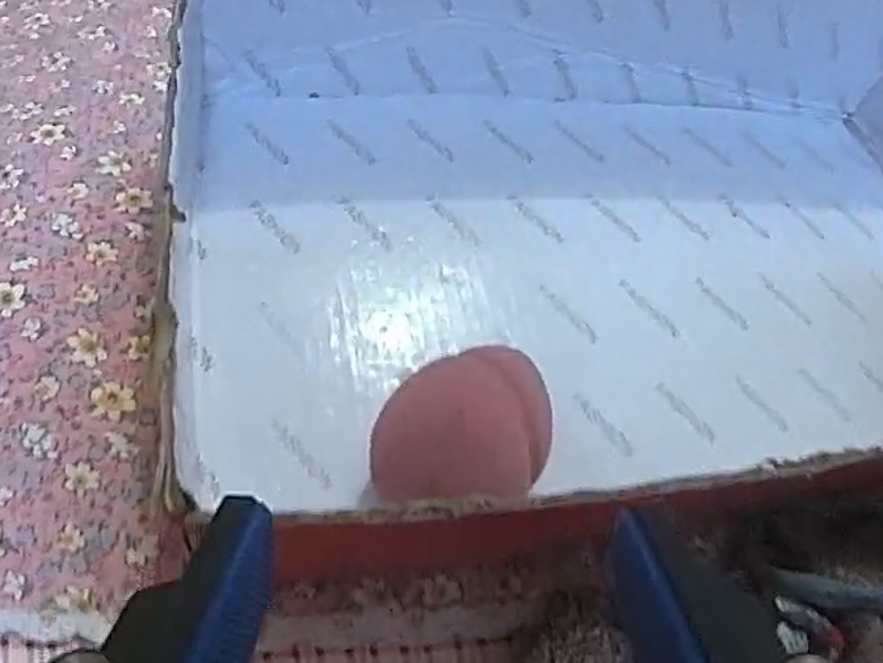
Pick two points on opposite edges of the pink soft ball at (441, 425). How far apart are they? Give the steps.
Physical size ≈ 3.9 cm
Opposite edges: (370, 429), (551, 420)
Size in pixels = sqrt((551 - 370)^2 + (429 - 420)^2) = 181 px
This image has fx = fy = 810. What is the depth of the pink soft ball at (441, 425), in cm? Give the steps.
Depth = focal length * physical size / size in pixels = 810 * 3.9 / 181 = 17.5 cm
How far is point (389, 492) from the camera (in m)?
0.17
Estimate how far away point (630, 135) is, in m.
0.28
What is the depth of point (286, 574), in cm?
16.6
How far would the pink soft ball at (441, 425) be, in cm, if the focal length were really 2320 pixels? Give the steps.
Depth = focal length * physical size / size in pixels = 2320 * 3.9 / 181 = 50.0 cm
